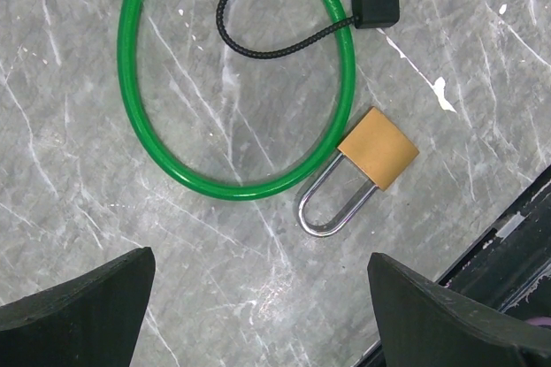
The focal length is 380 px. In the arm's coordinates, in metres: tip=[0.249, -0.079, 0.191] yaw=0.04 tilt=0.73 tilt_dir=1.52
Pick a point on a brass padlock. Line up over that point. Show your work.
Brass padlock: at (377, 148)
Where the gripper would land: (252, 202)
Offset right in the picture ≈ 0.102 m
Offset up in the picture ≈ 0.046 m
Picture right, in the arm's axes = (cos(yaw), sin(yaw)) = (cos(0.04), sin(0.04)) = (0.999, 0.040)
Picture up, in the arm's axes = (-sin(yaw), cos(yaw)) = (-0.040, 0.999)
Move = offset right × picture right + offset up × picture up = 0.102 × (0.999, 0.040) + 0.046 × (-0.040, 0.999) = (0.100, 0.050) m
New position = tip + move = (0.249, -0.079) + (0.100, 0.050) = (0.349, -0.029) m
Distance to move = √(0.100² + 0.050²) = 0.112 m
Lined up to begin with (within 0.02 m)? 0.112 ≥ 0.02, so no
